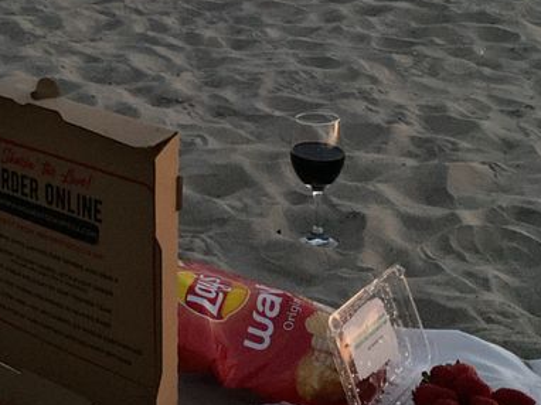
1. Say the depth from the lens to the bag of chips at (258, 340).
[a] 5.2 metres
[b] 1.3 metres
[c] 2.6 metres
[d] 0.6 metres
b
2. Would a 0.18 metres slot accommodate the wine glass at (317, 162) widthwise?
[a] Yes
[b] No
a
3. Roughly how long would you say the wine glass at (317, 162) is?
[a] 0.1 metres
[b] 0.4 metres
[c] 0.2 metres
c
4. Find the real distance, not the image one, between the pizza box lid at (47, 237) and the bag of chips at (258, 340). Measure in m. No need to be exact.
0.3 metres.
